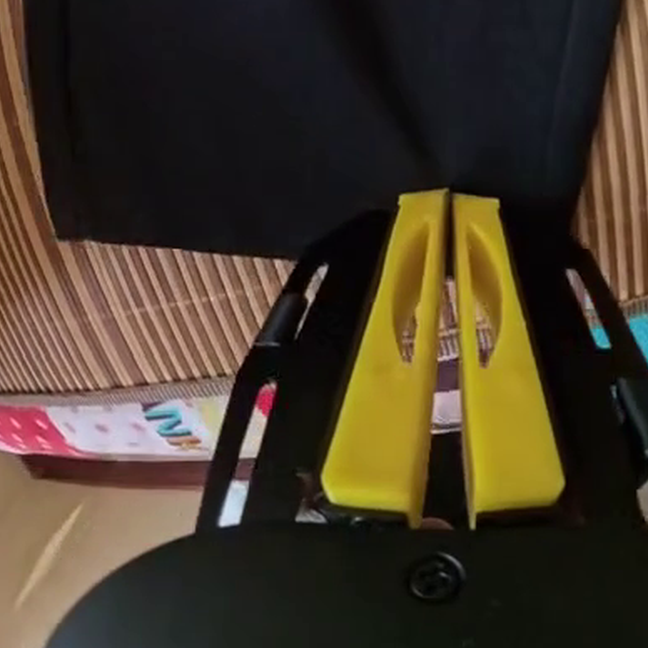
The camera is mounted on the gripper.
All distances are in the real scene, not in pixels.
[INFO] direct distance the spot at pixel (376, 488)–the spot at pixel (82, 296): 22.9 cm
[INFO] camera range to the spot at pixel (176, 410): 31.2 cm
[INFO] sensor-to-spot at pixel (376, 488) distance: 7.0 cm
[INFO] sensor-to-spot at pixel (224, 60) distance: 16.3 cm
[INFO] deeper of the spot at pixel (268, 567) and the spot at pixel (580, 35): the spot at pixel (580, 35)
[INFO] true distance the spot at pixel (224, 60) to the spot at pixel (580, 35): 13.5 cm
[INFO] more remote of the spot at pixel (82, 296) and the spot at pixel (237, 44): the spot at pixel (82, 296)
[INFO] distance from the spot at pixel (237, 44) to the spot at pixel (268, 567): 16.8 cm
